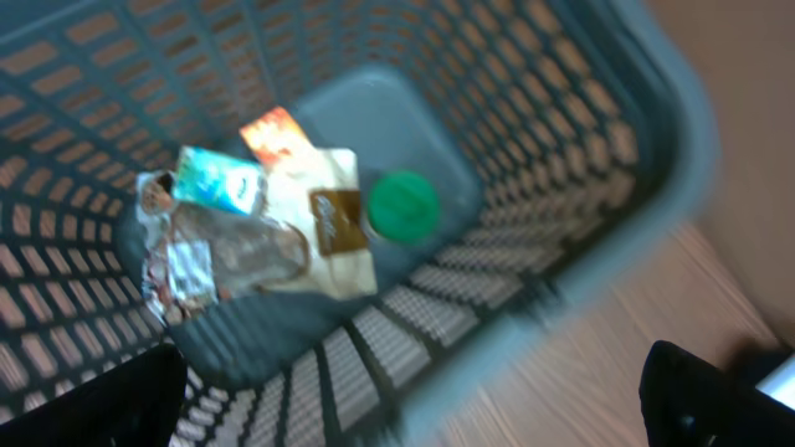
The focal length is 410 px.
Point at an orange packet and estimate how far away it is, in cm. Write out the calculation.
Position in the image: (275, 137)
Endpoints: (255, 153), (298, 126)
Size in the image = √((298 − 255)² + (153 − 126)²) = 51 px
Real size ≈ 5.2 cm
Distance = focal length × real size / size in the image = 410 × 5.2 / 51 = 41.8 cm
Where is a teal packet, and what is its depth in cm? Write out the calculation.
Position in the image: (219, 181)
Endpoints: (177, 171), (263, 191)
Size in the image = √((263 − 177)² + (191 − 171)²) = 88 px
Real size ≈ 7.9 cm
Distance = focal length × real size / size in the image = 410 × 7.9 / 88 = 36.8 cm
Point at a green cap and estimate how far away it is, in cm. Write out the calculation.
Position in the image: (404, 206)
Endpoints: (368, 206), (439, 206)
Size in the image = 439 − 368 = 71 px
Real size ≈ 6.5 cm
Distance = focal length × real size / size in the image = 410 × 6.5 / 71 = 37.5 cm
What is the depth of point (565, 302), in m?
0.198
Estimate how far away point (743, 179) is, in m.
0.484
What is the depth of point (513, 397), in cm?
48.5
